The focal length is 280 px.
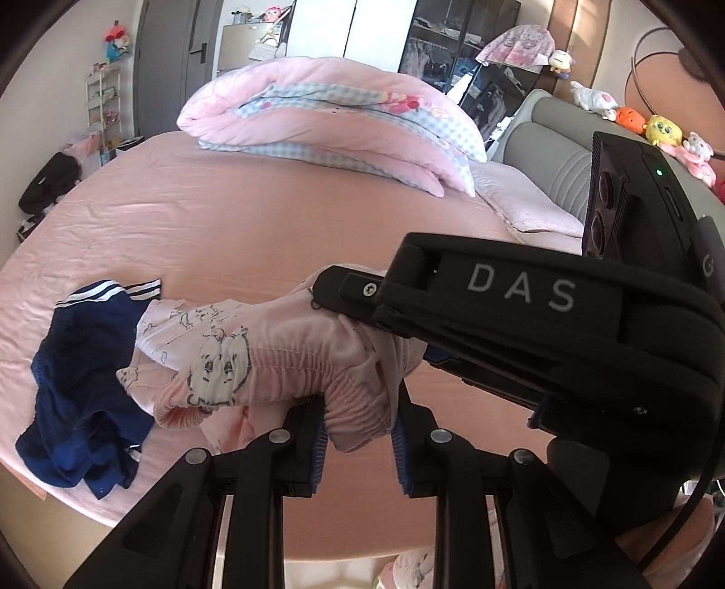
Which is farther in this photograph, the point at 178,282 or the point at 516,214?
the point at 516,214

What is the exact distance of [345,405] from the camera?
0.321ft

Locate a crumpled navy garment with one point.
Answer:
(76,435)

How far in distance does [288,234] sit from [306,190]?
0.213 m

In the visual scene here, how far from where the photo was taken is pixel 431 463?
7.1 centimetres

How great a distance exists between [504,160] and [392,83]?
102.3cm

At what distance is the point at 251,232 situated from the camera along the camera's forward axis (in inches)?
19.14

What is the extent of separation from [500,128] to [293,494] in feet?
5.879

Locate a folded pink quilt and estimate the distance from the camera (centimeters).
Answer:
[326, 122], 62.9 centimeters

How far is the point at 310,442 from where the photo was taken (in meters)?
0.077

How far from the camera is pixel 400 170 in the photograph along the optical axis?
0.750 meters

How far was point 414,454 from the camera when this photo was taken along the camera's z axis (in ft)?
0.240

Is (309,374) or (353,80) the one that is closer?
(309,374)

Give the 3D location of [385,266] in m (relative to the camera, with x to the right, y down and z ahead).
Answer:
(0.048, -0.078, 0.491)

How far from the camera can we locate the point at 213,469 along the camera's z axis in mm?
64

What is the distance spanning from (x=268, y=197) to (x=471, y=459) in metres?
0.650

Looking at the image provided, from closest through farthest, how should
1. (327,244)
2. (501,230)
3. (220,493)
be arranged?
(220,493) < (327,244) < (501,230)

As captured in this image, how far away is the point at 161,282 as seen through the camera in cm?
35.8

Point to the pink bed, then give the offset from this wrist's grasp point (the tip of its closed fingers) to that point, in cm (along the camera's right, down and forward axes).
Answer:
(254, 226), offset (-20.3, -19.8, 36.9)

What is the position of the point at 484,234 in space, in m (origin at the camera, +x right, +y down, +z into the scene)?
(0.340, -0.205, 0.685)
